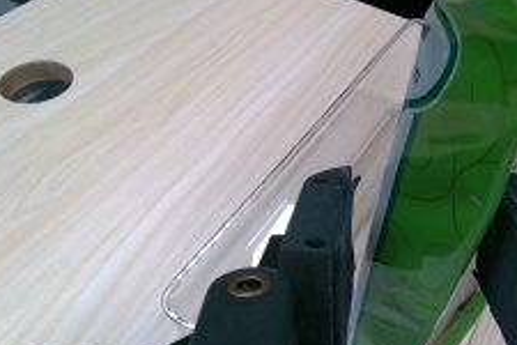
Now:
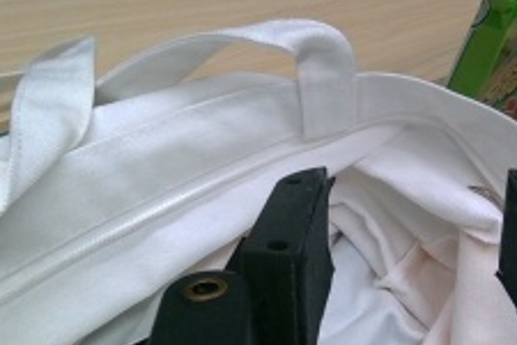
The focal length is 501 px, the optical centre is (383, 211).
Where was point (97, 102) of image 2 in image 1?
out of view
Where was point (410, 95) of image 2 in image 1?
out of view
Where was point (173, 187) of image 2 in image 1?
out of view
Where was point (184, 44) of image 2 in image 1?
out of view
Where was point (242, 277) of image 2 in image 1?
on the gripper
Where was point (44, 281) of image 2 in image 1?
out of view
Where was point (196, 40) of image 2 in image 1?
out of view
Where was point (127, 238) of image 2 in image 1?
out of view
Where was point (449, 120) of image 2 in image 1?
out of view
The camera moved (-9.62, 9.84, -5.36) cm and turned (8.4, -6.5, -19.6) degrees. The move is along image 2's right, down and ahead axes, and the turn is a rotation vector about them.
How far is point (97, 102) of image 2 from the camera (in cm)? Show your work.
In image 1: out of view, so can't triangulate
Depth: about 19.5 cm
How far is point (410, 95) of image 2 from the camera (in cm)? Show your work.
In image 1: out of view, so can't triangulate
Depth: about 21.0 cm
